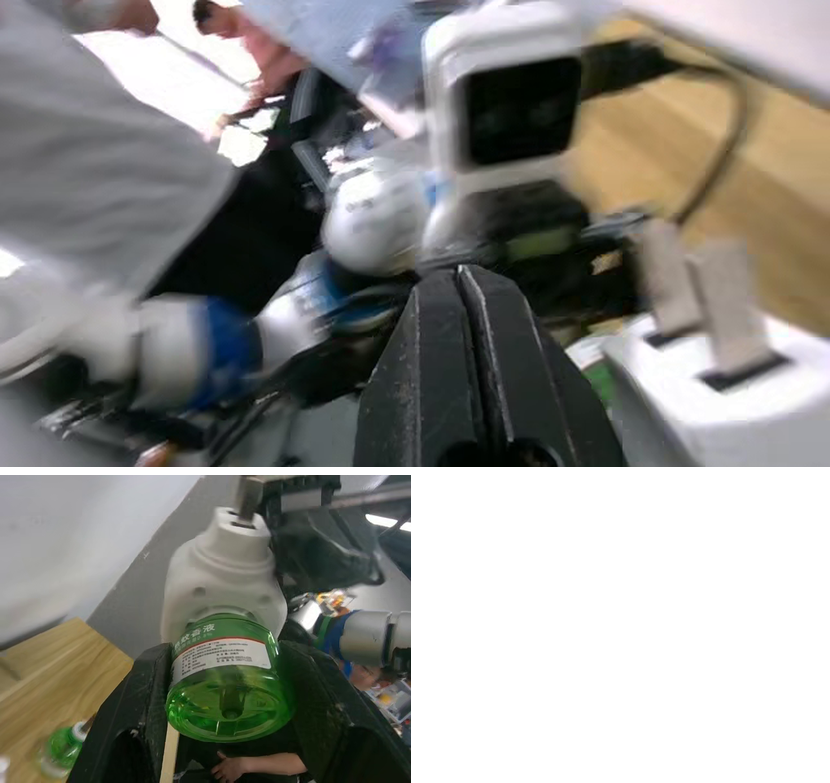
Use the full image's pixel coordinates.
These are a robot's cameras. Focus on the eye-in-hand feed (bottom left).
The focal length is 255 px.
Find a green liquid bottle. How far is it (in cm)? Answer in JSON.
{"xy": [225, 679], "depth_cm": 7.3}
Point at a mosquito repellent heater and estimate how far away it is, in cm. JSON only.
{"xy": [221, 571], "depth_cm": 9.5}
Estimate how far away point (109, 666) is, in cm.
46.9
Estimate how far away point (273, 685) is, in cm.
7.4
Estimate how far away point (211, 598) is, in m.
0.100
